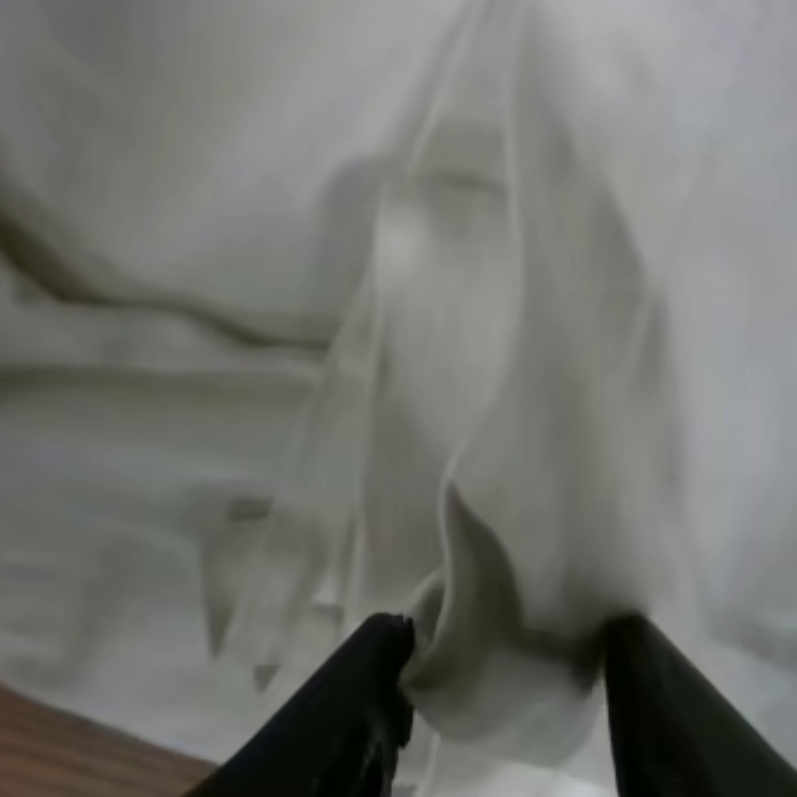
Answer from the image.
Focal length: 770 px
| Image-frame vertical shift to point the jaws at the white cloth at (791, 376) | Up |
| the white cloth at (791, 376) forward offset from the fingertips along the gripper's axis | 2.5 cm |
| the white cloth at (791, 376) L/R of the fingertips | Right |
